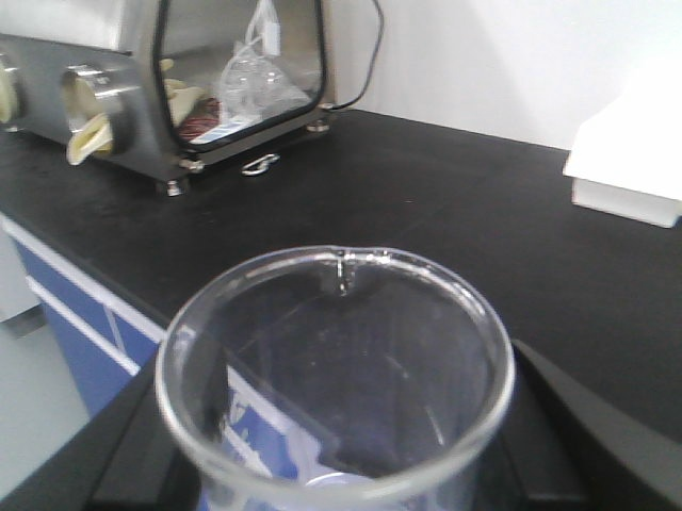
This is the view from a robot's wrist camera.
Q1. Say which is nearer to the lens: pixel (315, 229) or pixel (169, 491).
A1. Pixel (169, 491)

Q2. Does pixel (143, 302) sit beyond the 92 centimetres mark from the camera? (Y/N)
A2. N

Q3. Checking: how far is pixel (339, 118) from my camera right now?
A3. 122.1 centimetres

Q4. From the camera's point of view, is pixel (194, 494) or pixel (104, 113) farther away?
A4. Pixel (104, 113)

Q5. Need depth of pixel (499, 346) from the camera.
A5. 10.0 centimetres

